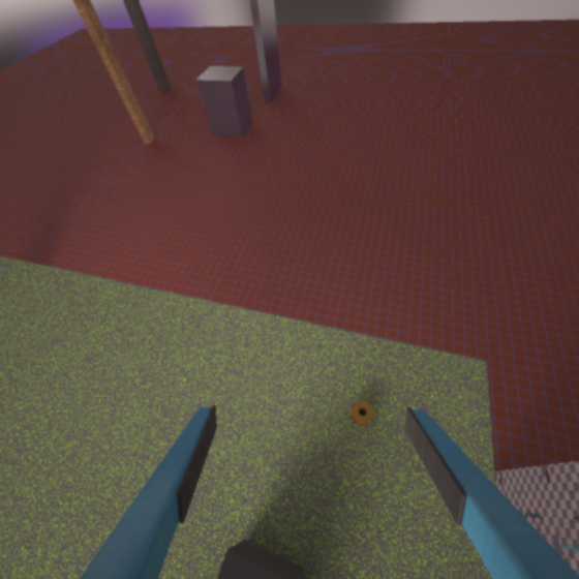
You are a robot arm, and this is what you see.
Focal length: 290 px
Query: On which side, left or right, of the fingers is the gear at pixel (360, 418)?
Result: Looks like right.
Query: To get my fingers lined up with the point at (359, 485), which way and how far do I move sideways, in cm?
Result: That's 6.1 cm right.
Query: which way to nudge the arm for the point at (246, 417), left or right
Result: left
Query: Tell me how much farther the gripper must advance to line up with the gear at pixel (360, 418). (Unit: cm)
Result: Still 17.2 cm.
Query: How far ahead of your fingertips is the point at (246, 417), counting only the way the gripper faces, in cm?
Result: Around 19.4 cm forward.
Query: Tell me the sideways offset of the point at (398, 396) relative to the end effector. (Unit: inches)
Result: From here, 4.6 in right.
